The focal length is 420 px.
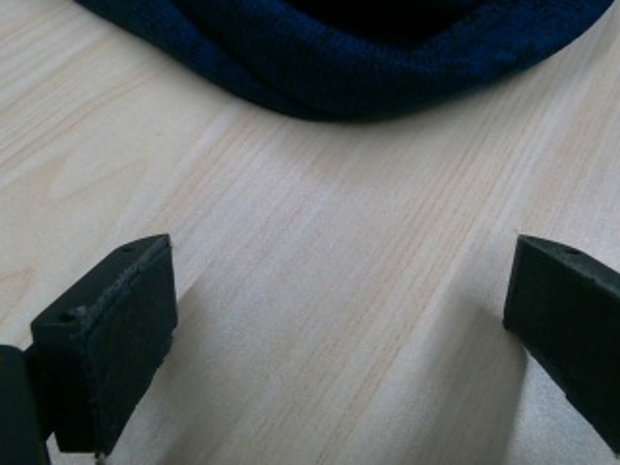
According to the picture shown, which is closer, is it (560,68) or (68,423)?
(68,423)

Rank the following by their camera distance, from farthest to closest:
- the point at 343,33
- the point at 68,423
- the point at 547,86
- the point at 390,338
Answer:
the point at 547,86, the point at 343,33, the point at 390,338, the point at 68,423

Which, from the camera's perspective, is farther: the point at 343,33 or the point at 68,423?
the point at 343,33

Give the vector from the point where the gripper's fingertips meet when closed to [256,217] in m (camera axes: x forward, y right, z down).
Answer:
(0.008, -0.023, -0.012)

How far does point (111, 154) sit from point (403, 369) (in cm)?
10.7

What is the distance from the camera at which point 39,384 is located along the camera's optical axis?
6.0 cm

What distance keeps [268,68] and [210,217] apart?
0.05 m

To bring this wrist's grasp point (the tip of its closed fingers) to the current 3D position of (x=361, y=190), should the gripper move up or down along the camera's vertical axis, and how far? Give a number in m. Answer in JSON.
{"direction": "up", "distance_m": 0.020}

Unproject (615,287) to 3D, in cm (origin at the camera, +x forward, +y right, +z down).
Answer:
(6.7, 4.8, 0.9)

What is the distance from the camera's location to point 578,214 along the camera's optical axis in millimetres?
125

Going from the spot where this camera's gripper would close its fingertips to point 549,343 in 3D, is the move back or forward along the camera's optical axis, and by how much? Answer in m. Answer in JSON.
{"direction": "back", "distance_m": 0.033}

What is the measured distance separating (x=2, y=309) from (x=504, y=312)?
0.13 meters

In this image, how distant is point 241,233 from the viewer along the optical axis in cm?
11.9

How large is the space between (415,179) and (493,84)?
0.173 feet

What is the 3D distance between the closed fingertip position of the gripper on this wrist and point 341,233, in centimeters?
1.0

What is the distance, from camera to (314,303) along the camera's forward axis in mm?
110

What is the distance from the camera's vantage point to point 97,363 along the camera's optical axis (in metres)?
0.06

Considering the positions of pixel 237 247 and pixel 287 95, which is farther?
pixel 287 95

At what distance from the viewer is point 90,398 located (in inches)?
2.40

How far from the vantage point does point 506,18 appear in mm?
142

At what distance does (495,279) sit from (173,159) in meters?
0.10

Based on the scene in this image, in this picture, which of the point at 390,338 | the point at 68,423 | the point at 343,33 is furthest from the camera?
the point at 343,33

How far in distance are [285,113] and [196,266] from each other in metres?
0.06

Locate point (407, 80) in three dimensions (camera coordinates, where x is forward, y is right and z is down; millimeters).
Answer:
(126, 29, -46)

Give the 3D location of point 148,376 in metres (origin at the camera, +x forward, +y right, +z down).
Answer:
(0.078, -0.030, 0.027)

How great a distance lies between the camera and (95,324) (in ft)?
0.20

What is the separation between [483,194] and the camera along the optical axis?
0.13m
